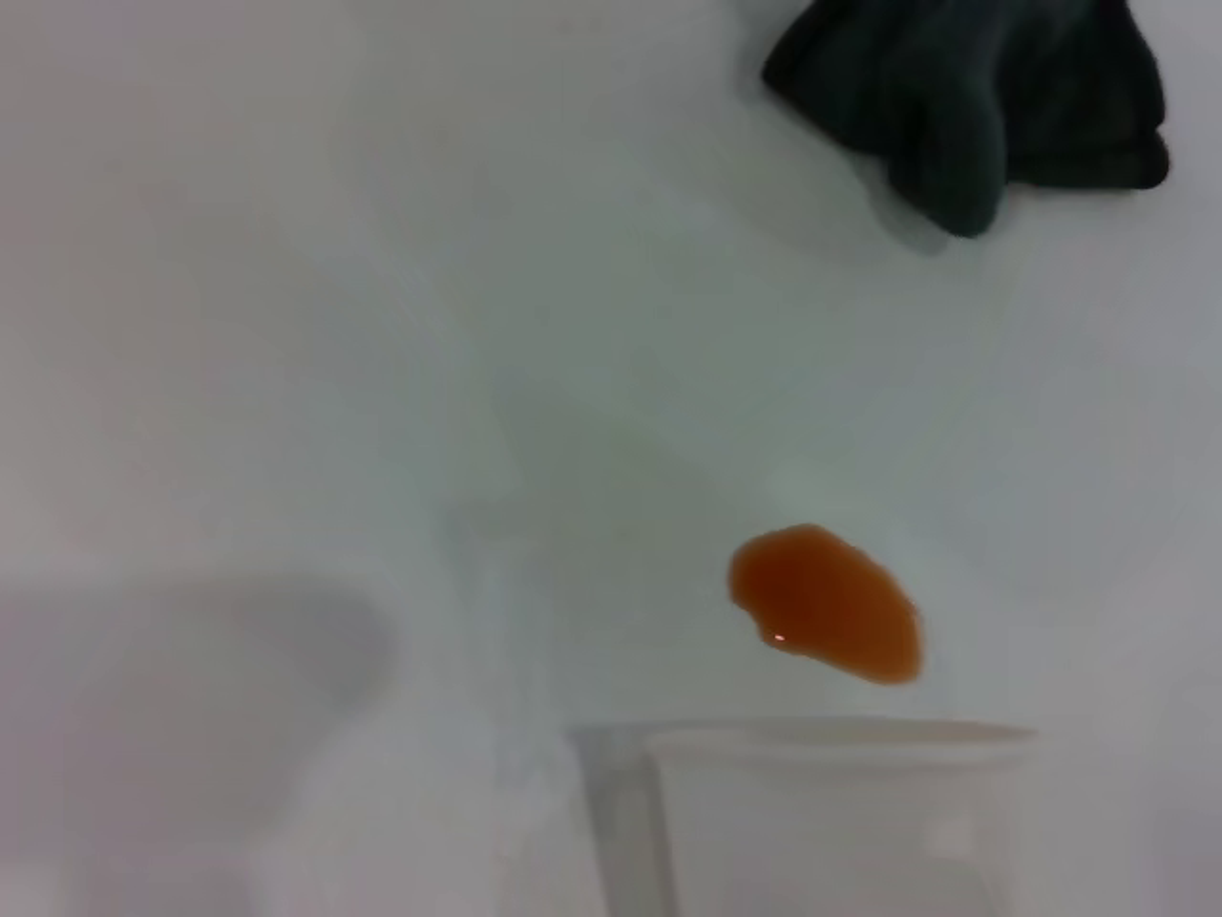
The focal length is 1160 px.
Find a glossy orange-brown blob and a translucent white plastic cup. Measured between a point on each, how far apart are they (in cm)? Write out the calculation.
Glossy orange-brown blob: at (825, 604), depth ≈ 26.9 cm
Translucent white plastic cup: at (841, 812), depth ≈ 25.5 cm
Difference in the image plane ≈ 4.4 cm
Depth difference = 26.9 - 25.5 = 1.4 cm
Distance = √(difference in the image plane² + depth difference²) = √(4.4² + 1.4²) = 4.6 cm
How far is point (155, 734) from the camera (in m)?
0.23
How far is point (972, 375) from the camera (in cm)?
29.6
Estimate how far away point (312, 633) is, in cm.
24.3
